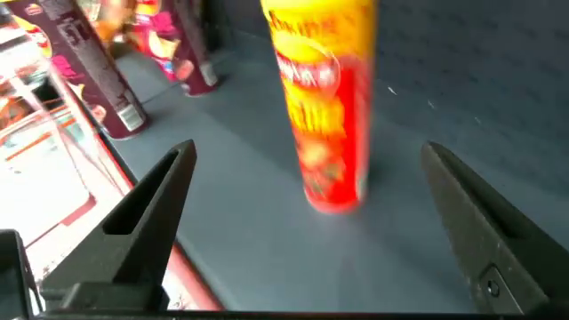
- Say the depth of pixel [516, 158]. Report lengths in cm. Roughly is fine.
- 27 cm.
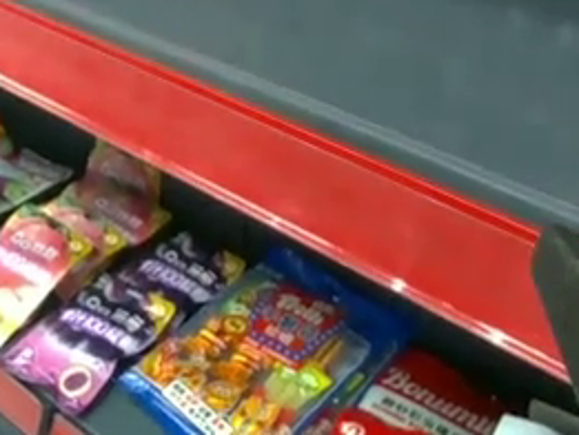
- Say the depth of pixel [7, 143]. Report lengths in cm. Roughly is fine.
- 96 cm.
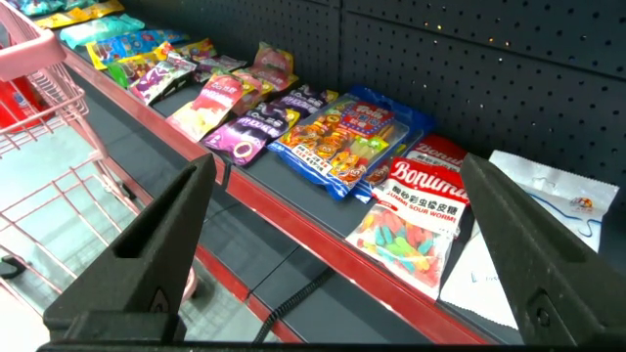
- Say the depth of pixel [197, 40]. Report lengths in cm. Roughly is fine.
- 91 cm.
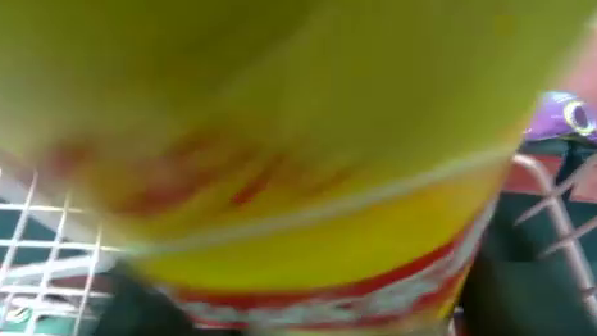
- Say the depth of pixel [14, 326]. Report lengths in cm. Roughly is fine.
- 27 cm.
